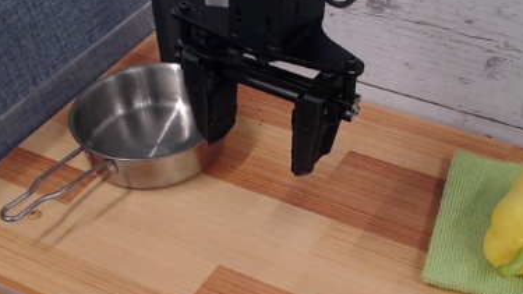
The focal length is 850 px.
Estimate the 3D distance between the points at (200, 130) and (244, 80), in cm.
4.1
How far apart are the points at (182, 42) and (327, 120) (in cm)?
8.7
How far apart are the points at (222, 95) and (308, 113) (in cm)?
6.3
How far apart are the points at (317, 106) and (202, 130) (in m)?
0.077
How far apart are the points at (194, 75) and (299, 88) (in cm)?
5.5
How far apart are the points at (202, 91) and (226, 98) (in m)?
0.024
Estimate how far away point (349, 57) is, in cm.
39.1
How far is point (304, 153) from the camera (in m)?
0.415
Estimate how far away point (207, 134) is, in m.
0.441
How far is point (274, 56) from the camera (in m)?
0.391
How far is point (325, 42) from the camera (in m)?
0.400
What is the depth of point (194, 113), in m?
0.435
